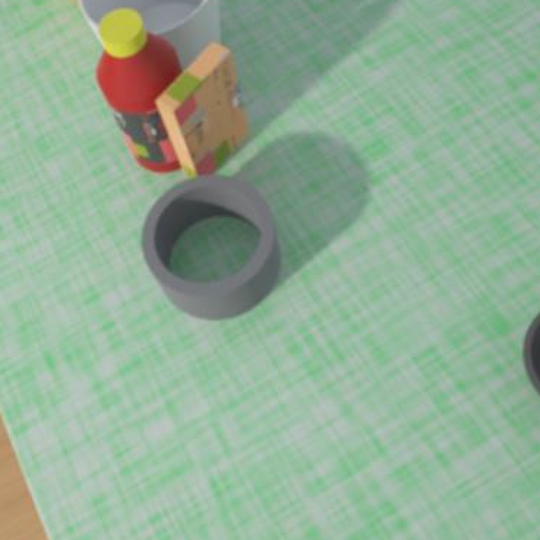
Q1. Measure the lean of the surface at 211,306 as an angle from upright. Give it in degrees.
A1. 0 deg

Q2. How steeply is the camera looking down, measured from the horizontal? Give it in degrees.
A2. 66 deg

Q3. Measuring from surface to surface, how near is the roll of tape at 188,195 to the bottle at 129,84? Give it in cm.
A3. 4.2 cm

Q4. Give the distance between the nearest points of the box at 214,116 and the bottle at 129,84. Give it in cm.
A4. 0.5 cm

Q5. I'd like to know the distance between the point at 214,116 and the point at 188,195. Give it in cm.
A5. 6.2 cm

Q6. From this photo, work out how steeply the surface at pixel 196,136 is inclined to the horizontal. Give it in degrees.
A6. 90 deg

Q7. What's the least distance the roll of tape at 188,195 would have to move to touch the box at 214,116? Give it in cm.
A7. 2.0 cm

